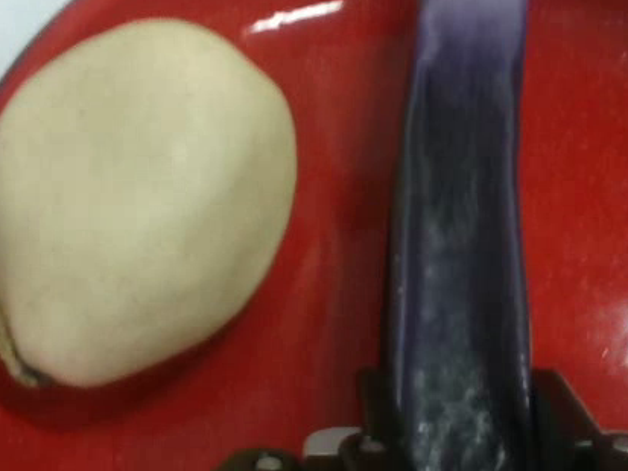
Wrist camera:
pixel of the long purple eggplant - (461,254)
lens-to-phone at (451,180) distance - phone not found
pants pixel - no pants visible
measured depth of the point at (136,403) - 0.242m
